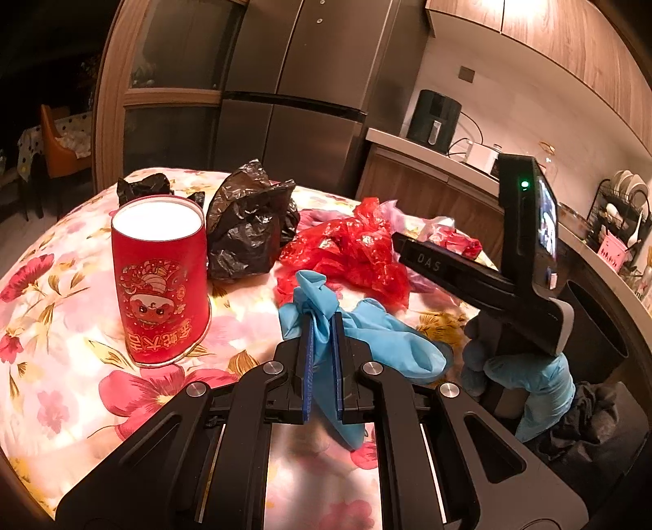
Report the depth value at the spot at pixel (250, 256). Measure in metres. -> Approximately 0.187 meters
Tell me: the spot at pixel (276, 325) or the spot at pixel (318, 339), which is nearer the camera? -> The spot at pixel (318, 339)
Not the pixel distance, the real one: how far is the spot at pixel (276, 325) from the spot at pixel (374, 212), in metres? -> Approximately 0.145 meters
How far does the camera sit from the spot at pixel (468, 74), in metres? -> Approximately 0.929 meters
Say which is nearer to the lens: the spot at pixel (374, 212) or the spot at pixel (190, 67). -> The spot at pixel (374, 212)
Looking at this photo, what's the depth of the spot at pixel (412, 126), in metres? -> Approximately 1.051 meters
